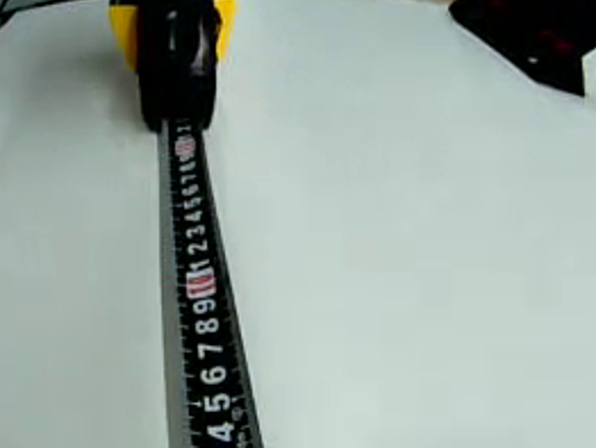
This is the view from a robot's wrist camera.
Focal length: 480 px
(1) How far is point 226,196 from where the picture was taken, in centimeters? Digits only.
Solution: 23.3
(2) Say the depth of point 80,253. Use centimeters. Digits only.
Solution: 19.3
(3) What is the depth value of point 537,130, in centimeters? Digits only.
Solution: 34.7
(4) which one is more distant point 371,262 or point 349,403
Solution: point 371,262
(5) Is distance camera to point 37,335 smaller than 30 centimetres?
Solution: Yep
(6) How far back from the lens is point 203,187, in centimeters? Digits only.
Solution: 22.1
